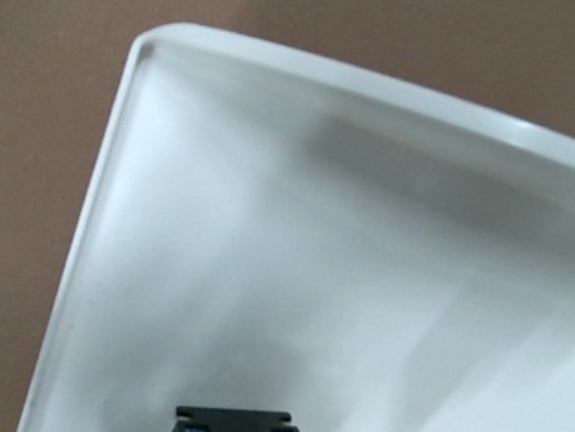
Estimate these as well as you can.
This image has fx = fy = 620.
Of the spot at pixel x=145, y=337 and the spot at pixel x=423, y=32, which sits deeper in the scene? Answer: the spot at pixel x=423, y=32
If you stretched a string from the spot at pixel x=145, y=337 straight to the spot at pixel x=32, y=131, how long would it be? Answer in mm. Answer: 83 millimeters
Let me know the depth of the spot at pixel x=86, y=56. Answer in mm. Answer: 216 millimeters
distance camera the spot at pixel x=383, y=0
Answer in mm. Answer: 235 millimeters
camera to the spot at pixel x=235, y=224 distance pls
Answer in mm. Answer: 201 millimeters
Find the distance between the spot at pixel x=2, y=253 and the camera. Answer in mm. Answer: 219 millimeters
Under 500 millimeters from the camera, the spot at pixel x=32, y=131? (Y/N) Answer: Y
